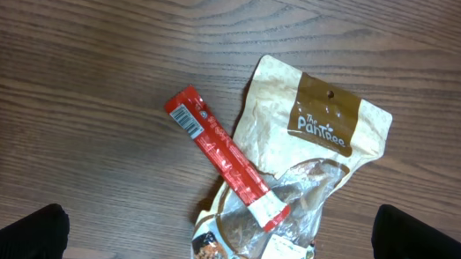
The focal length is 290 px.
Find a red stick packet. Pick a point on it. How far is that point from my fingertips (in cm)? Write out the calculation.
Where the fingertips would meet: at (213, 221), depth: about 9.5 cm
Red stick packet: at (186, 108), depth: about 27.0 cm
Ahead = object depth - fingertip depth = 27.0 - 9.5 = 17.5 cm
Right of the fingertips: about -2.7 cm
Down from the fingertips: about -4.4 cm
Total distance = sqrt(ahead^2 + right^2 + down^2) = sqrt(17.5^2 + (-2.7)^2 + (-4.4)^2) = 18.2 cm
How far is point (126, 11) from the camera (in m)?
0.250
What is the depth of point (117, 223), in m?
0.297
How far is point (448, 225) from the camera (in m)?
0.343
